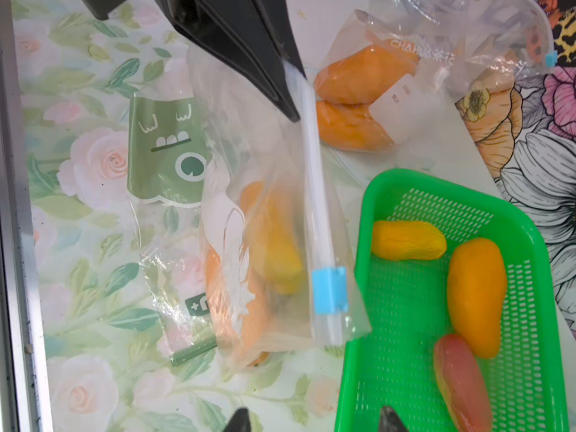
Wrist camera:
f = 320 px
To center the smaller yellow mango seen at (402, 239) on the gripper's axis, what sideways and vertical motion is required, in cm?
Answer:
Right by 11.8 cm, then down by 10.5 cm.
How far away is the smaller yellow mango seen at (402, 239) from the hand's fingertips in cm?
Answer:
36.2 cm.
